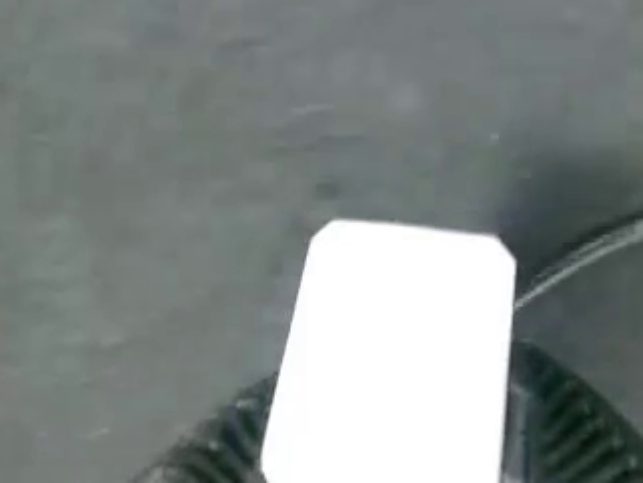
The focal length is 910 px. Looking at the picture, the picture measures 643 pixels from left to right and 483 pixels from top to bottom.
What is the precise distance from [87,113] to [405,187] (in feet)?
0.15

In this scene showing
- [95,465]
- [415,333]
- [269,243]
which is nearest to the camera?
[415,333]

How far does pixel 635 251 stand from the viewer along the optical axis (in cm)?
12.6

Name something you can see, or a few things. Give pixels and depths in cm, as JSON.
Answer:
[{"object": "white outlet socket", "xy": [389, 315], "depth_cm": 11.3}]

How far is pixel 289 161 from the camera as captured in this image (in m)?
0.13

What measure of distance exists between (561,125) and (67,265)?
7.9 cm

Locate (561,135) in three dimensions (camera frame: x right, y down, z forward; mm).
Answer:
(32, -14, 120)

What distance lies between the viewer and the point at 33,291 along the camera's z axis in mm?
151

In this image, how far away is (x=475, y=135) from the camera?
12.3cm

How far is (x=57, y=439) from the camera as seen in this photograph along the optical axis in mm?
167

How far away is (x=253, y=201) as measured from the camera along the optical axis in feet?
0.45

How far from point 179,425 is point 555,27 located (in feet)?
0.30

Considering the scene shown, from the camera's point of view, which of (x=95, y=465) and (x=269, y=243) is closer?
(x=269, y=243)

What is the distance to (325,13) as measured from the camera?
0.12 meters

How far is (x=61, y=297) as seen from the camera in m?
0.15

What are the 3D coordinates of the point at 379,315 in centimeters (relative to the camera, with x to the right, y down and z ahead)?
(0.7, 0.9, 11.3)

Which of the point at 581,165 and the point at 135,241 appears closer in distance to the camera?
the point at 581,165
